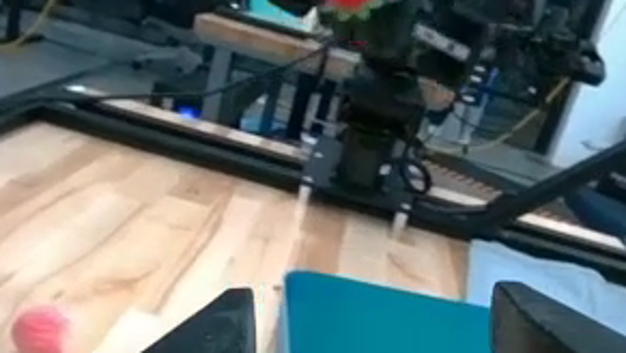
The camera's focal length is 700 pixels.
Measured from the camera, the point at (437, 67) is 58.2 cm away.
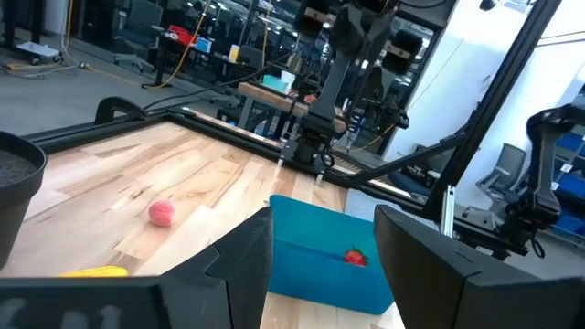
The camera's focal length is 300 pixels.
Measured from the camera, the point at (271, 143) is 85.0 cm away.
